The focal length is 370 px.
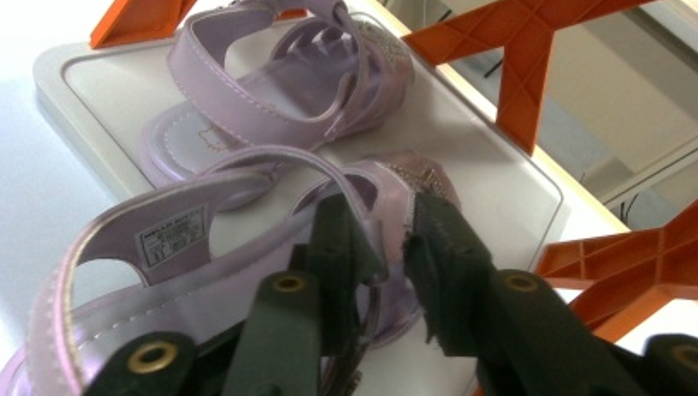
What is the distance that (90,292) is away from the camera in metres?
0.116

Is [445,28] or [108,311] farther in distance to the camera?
[445,28]

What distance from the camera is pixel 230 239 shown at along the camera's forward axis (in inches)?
5.91

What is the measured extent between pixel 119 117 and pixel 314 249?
134mm

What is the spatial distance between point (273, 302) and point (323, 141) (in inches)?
3.38

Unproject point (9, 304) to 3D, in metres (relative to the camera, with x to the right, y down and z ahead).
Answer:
(-0.109, 0.034, 0.119)

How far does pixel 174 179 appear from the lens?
5.57 inches

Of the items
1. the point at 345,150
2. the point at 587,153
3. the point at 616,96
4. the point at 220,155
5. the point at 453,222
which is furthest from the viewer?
the point at 587,153

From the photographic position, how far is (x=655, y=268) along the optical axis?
0.131m

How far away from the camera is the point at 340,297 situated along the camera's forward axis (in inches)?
2.89

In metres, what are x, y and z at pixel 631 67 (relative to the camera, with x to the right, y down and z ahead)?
(0.887, -0.409, 1.163)

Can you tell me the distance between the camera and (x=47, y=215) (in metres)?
0.137

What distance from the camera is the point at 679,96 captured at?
1.129m

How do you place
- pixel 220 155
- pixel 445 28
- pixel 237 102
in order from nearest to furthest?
pixel 237 102 < pixel 220 155 < pixel 445 28

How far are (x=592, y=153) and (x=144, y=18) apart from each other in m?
1.662

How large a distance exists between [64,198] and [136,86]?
0.062 meters

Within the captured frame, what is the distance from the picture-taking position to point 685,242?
0.128 m

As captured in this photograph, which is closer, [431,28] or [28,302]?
[28,302]

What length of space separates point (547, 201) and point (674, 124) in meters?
1.285

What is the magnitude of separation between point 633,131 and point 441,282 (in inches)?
59.70

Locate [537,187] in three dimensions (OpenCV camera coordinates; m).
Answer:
(0.140, -0.008, 0.276)

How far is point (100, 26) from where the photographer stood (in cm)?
17.2

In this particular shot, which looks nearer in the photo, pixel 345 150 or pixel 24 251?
pixel 24 251
